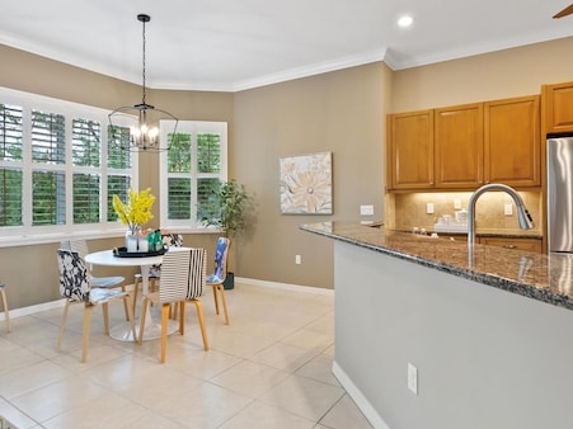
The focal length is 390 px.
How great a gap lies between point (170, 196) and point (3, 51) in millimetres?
2552

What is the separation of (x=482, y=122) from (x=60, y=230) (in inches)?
194

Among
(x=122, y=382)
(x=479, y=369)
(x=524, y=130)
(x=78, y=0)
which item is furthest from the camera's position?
(x=524, y=130)

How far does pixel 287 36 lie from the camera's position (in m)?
4.15

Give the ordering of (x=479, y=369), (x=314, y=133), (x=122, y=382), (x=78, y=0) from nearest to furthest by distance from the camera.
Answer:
1. (x=479, y=369)
2. (x=122, y=382)
3. (x=78, y=0)
4. (x=314, y=133)

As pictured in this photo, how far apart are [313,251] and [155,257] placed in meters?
2.32

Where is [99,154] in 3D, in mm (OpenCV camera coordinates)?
(-2417, -784, 4916)

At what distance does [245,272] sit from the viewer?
575 centimetres

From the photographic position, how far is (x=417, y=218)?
4.96 m

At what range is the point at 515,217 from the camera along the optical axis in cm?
442

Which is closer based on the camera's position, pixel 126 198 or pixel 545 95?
pixel 545 95

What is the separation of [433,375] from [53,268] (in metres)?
4.34

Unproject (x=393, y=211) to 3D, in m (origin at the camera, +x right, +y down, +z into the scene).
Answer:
(1.36, -0.05, 5.01)

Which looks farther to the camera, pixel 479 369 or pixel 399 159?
pixel 399 159

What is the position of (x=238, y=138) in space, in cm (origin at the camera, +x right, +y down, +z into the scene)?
(-73, -114, 576)

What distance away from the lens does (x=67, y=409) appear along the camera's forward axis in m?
2.31

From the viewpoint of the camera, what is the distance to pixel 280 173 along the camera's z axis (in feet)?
17.8

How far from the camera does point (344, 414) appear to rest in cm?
228

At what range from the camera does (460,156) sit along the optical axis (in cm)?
438

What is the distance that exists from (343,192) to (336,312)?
2.41 meters

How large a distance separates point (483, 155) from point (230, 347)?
3.28 metres

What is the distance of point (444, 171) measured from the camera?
4472 mm
